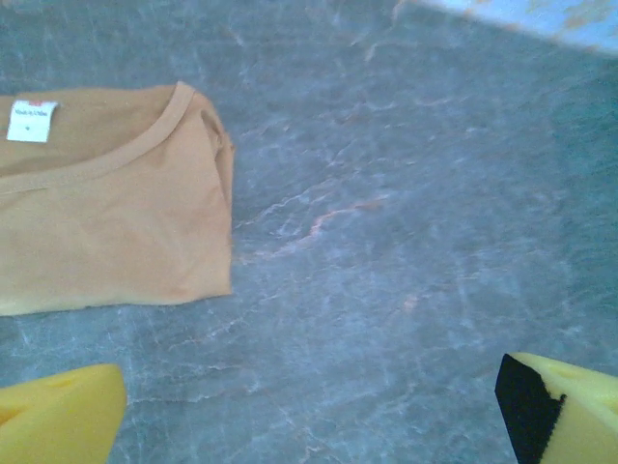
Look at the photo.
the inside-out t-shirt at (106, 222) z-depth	259 mm
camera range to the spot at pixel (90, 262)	253 mm
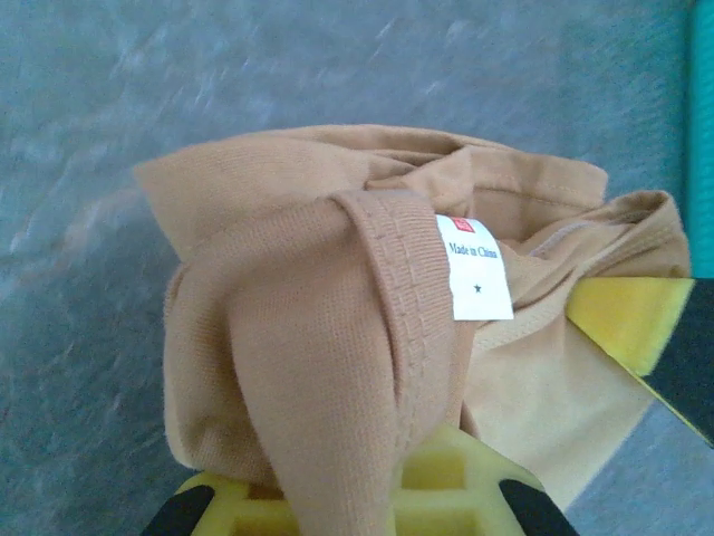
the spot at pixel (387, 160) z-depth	140 mm
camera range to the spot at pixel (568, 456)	159 mm
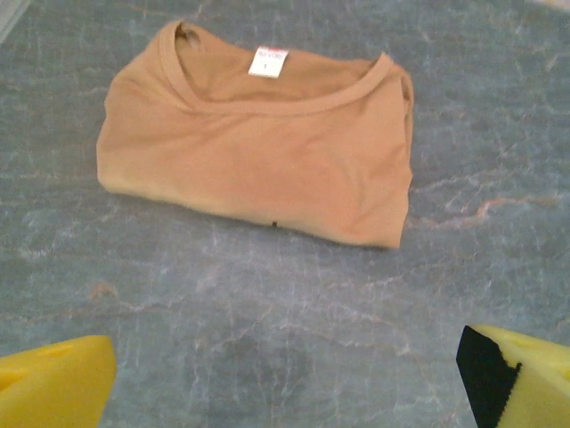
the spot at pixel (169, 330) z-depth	246 mm
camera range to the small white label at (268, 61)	272 mm
